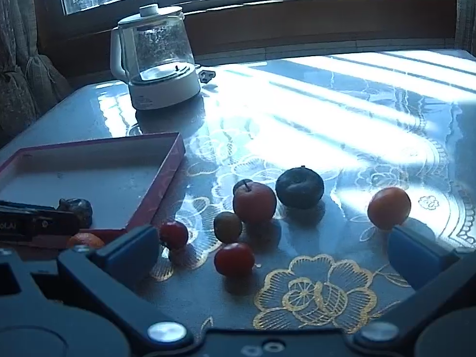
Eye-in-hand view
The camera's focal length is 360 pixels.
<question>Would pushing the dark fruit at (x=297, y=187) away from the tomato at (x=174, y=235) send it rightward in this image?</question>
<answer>yes</answer>
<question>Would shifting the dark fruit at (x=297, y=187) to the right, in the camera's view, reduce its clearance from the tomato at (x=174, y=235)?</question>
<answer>no</answer>
